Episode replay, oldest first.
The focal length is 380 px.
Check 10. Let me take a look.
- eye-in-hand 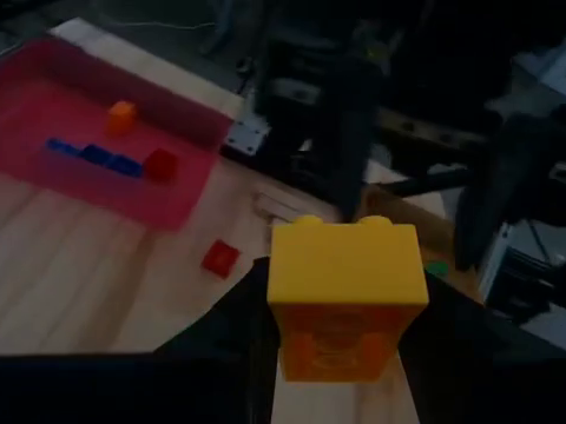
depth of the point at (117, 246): 41 centimetres
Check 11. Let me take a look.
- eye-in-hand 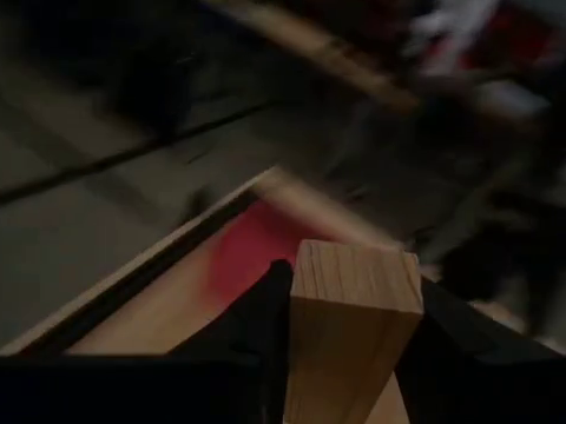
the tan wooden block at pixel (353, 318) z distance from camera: 8 centimetres
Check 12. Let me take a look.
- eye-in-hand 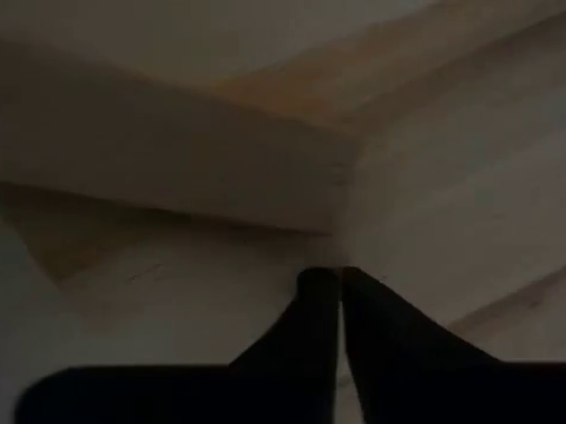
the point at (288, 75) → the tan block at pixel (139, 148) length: 4 centimetres
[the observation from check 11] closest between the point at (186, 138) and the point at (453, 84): the point at (453, 84)
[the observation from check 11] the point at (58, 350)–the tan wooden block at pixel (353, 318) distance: 39 centimetres
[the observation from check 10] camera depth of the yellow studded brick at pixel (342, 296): 7 centimetres
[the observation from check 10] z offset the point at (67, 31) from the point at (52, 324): 30 centimetres
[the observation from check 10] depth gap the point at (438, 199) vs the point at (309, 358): 55 centimetres
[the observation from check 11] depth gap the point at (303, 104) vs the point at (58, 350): 332 centimetres
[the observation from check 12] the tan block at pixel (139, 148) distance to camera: 8 centimetres
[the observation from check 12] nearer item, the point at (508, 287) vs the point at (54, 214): the point at (54, 214)
